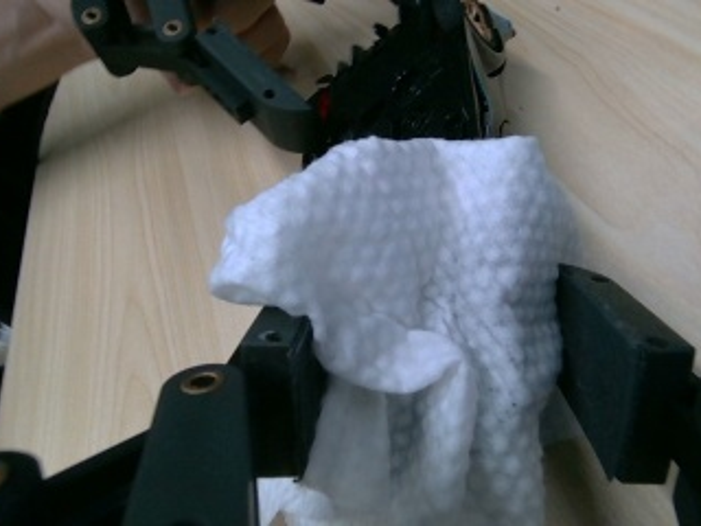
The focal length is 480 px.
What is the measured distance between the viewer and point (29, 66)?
0.278 m

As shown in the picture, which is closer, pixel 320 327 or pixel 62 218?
pixel 320 327

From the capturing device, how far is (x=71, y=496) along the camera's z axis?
6.1cm

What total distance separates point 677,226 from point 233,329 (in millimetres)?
141

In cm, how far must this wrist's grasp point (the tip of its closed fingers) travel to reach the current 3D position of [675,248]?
6.4

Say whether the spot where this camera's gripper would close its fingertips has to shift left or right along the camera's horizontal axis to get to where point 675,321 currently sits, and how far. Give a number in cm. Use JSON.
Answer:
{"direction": "right", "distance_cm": 5.7}

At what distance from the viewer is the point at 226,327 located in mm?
174

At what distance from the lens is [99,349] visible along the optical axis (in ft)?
0.660

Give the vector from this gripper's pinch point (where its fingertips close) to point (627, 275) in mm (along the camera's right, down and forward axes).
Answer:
(51, -3, 4)

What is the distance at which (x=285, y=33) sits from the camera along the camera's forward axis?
0.229 meters

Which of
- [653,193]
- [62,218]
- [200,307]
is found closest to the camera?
[653,193]

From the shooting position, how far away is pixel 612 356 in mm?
68

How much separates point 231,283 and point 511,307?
51mm

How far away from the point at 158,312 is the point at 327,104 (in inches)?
4.23

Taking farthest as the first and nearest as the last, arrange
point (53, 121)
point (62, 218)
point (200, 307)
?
point (53, 121) → point (62, 218) → point (200, 307)

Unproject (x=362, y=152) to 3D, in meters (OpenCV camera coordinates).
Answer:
(0.002, -0.021, 0.089)

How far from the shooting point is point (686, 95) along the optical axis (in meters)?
0.134

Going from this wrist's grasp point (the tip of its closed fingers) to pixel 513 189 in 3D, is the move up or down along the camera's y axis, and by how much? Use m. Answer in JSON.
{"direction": "up", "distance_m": 0.021}

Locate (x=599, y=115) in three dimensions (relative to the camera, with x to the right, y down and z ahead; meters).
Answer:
(0.080, -0.048, 0.146)

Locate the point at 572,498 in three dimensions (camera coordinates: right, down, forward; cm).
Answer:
(4.7, 5.0, 9.6)

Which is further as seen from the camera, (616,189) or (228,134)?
(228,134)

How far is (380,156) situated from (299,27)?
0.223 meters

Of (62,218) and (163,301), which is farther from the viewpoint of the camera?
(62,218)

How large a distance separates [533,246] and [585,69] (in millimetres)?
106

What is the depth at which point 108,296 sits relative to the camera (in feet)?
0.718

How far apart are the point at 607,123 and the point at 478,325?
98 mm

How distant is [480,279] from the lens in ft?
0.286
